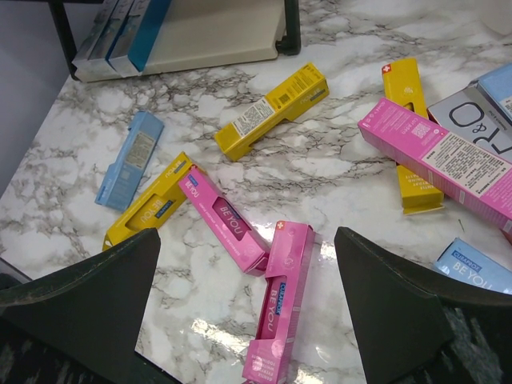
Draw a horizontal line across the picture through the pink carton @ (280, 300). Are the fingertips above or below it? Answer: Above.
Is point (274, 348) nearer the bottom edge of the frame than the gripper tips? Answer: Yes.
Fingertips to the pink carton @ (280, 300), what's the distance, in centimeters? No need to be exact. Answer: 19 centimeters.
